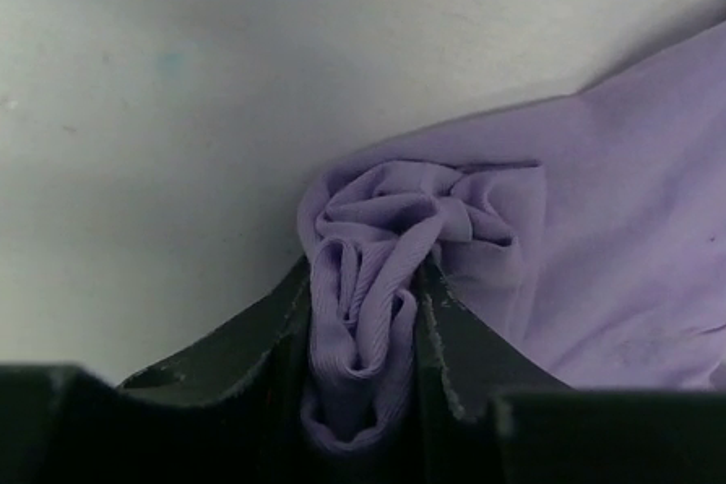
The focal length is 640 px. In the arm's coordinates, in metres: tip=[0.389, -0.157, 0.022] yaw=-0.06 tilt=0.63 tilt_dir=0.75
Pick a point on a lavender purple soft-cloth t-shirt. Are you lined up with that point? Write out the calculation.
Lavender purple soft-cloth t-shirt: pixel (587, 216)
Spot straight below the gripper: (354, 240)
Offset right in the picture ≈ 0.065 m
Offset up in the picture ≈ -0.003 m
Picture right, in the arm's axes = (cos(yaw), sin(yaw)) = (cos(-0.06), sin(-0.06)) = (0.998, -0.060)
Picture up, in the arm's axes = (-sin(yaw), cos(yaw)) = (0.060, 0.998)
Move = offset right × picture right + offset up × picture up = 0.065 × (0.998, -0.060) + (-0.003) × (0.060, 0.998) = (0.065, -0.007) m
Target = tip + move = (0.389, -0.157) + (0.065, -0.007) = (0.454, -0.164) m
Length of the move = √(0.065² + (-0.007)²) = 0.065 m
Lined up (within 0.02 m)? 0.065 ≥ 0.02, so no
